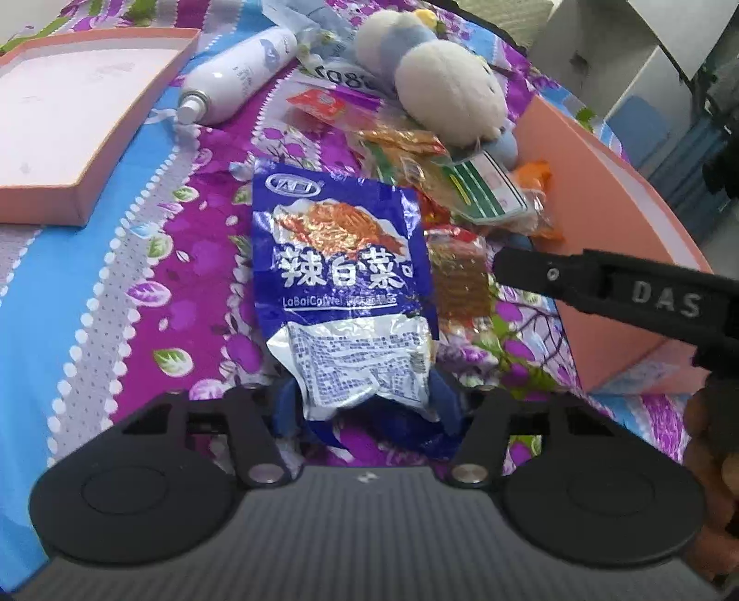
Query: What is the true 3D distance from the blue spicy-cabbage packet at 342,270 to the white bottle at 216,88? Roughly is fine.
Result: 20 centimeters.
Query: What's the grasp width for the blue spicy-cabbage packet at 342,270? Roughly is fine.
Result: 9 centimeters.
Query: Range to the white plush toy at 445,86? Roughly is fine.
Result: 30 centimeters.
